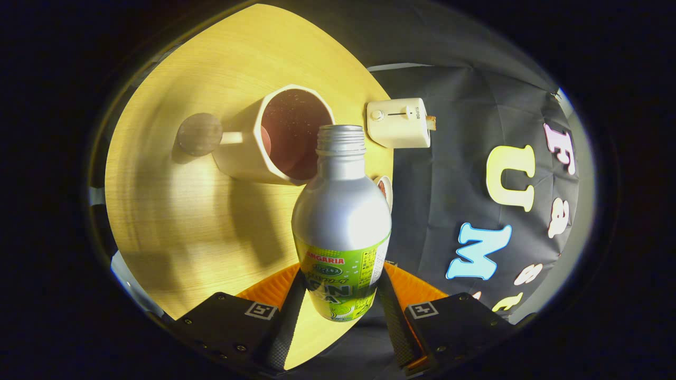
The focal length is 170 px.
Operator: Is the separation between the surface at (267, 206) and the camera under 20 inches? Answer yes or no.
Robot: Yes
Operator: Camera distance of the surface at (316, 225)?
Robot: 3.4 inches
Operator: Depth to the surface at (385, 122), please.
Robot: 15.5 inches
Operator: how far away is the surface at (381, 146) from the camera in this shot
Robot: 22.2 inches
